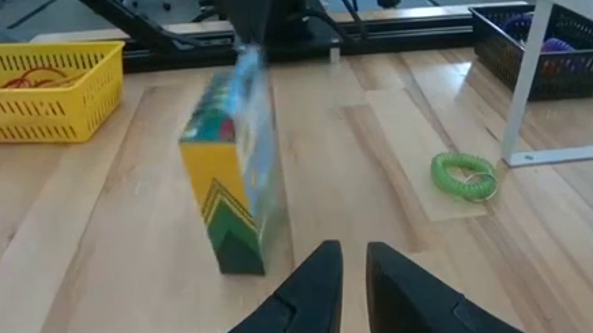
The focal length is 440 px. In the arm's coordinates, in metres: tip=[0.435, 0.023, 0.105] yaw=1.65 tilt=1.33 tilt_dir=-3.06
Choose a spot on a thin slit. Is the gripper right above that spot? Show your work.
Thin slit: at (354, 261)
Where the gripper would land: below the image
Offset right in the image ≈ 0.007 m
Offset up in the image ≈ 0.114 m
Image right, in the arm's axes = (cos(yaw), sin(yaw)) = (cos(1.65), sin(1.65)) = (-0.079, 0.997)
Image up, in the arm's axes = (-sin(yaw), cos(yaw)) = (-0.997, -0.079)
Move = offset right × image right + offset up × image up = 0.007 × (-0.079, 0.997) + 0.114 × (-0.997, -0.079) = (-0.114, -0.002) m
New position = tip + move = (0.435, 0.023) + (-0.114, -0.002) = (0.321, 0.021) m
Length of the move = √((-0.114)² + (-0.002)²) = 0.114 m
Lined up (within 0.02 m)? 0.114 ≥ 0.02, so no
